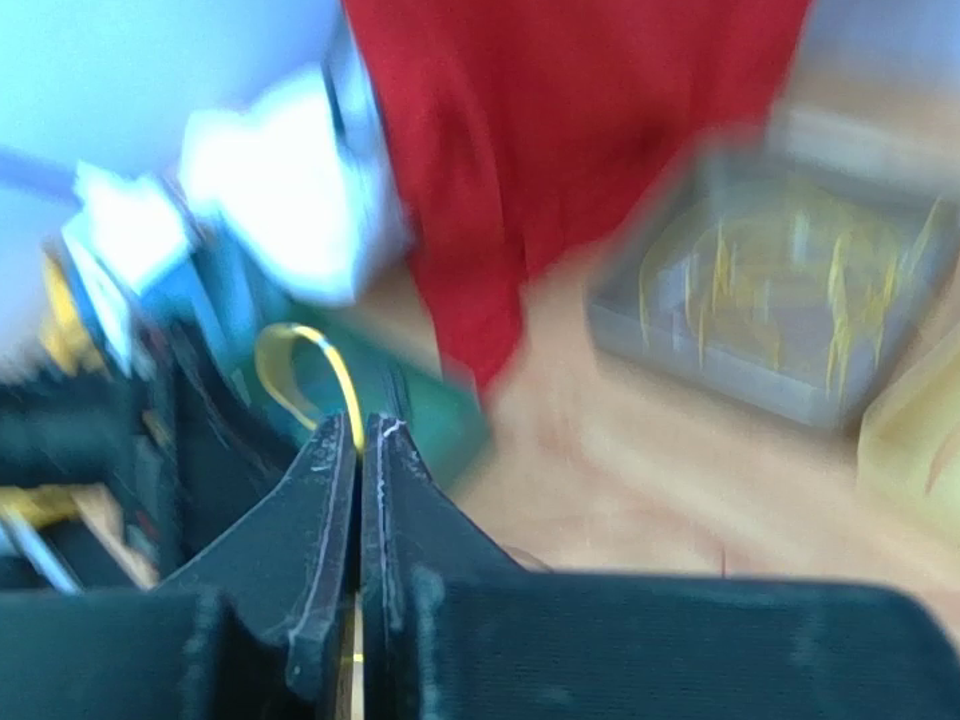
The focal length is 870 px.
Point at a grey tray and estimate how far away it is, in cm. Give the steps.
Position in the image: (786, 329)
Edges: (637, 220), (916, 325)
Span in pixels = sqrt((916 - 637)**2 + (325 - 220)**2) = 298 px
True span ~ 19.5 cm
Depth = focal length * true span / span in pixels = 870 * 19.5 / 298 = 56.9 cm
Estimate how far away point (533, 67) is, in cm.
56.5
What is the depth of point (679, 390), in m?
0.57
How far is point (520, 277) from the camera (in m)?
0.69
